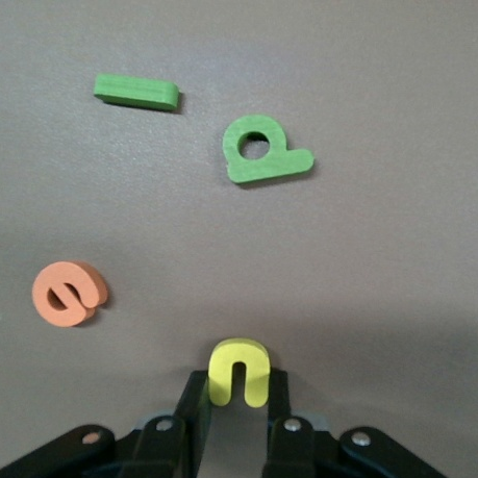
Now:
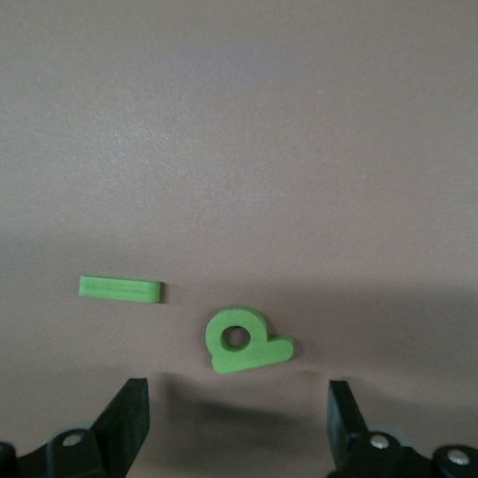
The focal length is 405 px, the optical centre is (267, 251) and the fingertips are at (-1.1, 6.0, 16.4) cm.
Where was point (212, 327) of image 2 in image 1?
[230, 132]
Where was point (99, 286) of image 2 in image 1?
[115, 84]
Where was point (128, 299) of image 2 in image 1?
[145, 100]
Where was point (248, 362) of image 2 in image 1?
[266, 171]
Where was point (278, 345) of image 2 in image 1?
[298, 154]
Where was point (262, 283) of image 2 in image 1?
[285, 96]
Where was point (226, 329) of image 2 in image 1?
[245, 135]
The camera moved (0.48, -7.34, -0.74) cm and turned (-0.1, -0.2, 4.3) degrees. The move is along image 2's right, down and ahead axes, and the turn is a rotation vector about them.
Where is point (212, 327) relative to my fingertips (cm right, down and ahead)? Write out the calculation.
In image 1: (230, 132)
Lens distortion: small
Without the rotation = (230, 132) rotated by (0.1, 0.2, -4.3) degrees = (223, 134)
Disparity in y = 134 - 327 = -193 px
Pixels from centre = 134 - 251 = -117 px
Depth = (focal length * move down - pixels from centre * move ahead) / disparity = (405 * (-7.34) - (-117) * (-0.74)) / (-193) = (-2972.7 - 86.58) / (-193) = -3059.28 / (-193) = 15.9 cm
Right of the camera = (x - centre x) * depth / focal length = (212 - 267) * 15.9 / 405 = -2.2 cm
Down from the camera = (y - centre y) * depth / focal length = (327 - 251) * 15.9 / 405 = 3.0 cm
From the fingertips = (right, down, depth) - fingertips = (-2.2, 3.0, 15.9) - (-1.1, 6.0, 16.4) = (-1.1, -3.0, -0.5) cm
Is that point where the fingertips would close? no
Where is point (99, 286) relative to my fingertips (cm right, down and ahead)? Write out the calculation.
In image 1: (115, 84)
Lens distortion: small
Without the rotation = (115, 84) rotated by (0.1, 0.2, -4.3) degrees = (104, 95)
Disparity in y = 95 - 286 = -191 px
Pixels from centre = 95 - 251 = -156 px
Depth = (focal length * move down - pixels from centre * move ahead) / disparity = (405 * (-7.34) - (-156) * (-0.74)) / (-191) = (-2972.7 - 115.44) / (-191) = -3088.14 / (-191) = 16.2 cm
Right of the camera = (x - centre x) * depth / focal length = (99 - 267) * 16.2 / 405 = -6.7 cm
Down from the camera = (y - centre y) * depth / focal length = (286 - 251) * 16.2 / 405 = 1.4 cm
From the fingertips = (right, down, depth) - fingertips = (-6.7, 1.4, 16.2) - (-1.1, 6.0, 16.4) = (-5.6, -4.6, -0.2) cm
Is that point where the fingertips would close? no
